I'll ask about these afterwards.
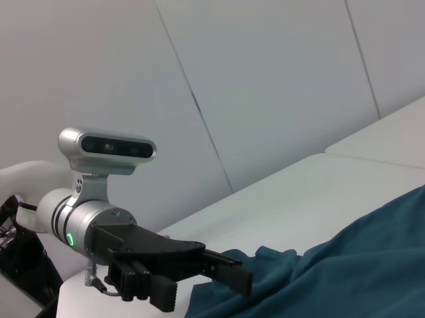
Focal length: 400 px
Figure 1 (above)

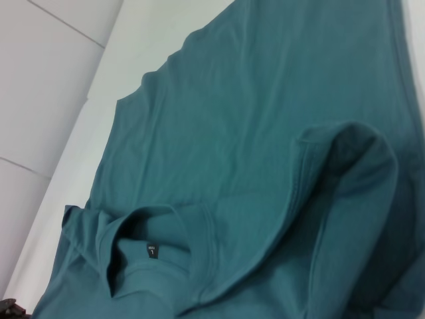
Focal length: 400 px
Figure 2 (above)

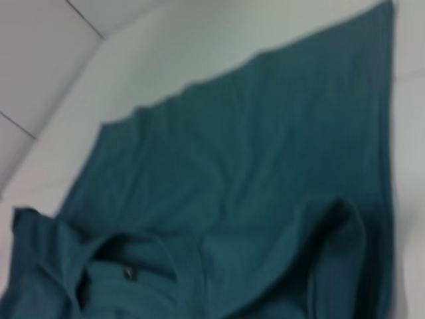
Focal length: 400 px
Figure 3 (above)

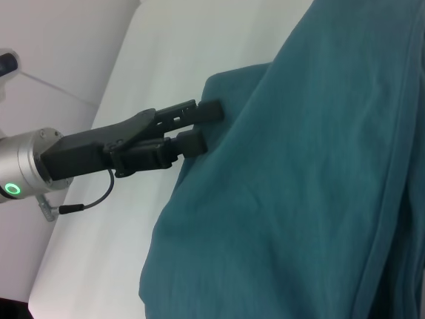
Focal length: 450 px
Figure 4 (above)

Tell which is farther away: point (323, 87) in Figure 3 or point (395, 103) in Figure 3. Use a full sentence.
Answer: Given point (323, 87) in Figure 3 and point (395, 103) in Figure 3, the farther one from the lens is point (323, 87) in Figure 3.
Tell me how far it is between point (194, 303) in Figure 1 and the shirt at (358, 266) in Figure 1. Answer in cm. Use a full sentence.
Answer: The shirt at (358, 266) in Figure 1 lies at a distance from point (194, 303) in Figure 1 of about 21.2 cm.
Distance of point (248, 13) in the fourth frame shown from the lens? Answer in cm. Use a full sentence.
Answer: The estimated depth of point (248, 13) in the fourth frame shown from the camera is 46.8 cm.
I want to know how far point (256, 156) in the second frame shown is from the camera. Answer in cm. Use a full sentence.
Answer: The distance from the camera to point (256, 156) in the second frame shown comes out to 35.2 cm.
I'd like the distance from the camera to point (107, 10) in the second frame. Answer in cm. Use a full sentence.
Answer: The distance from the camera to point (107, 10) in the second frame comes out to 120.3 cm.
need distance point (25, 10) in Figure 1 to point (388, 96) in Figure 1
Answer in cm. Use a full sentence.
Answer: Measured in 3D, the distance from point (25, 10) in Figure 1 to point (388, 96) in Figure 1 is 82.8 cm.
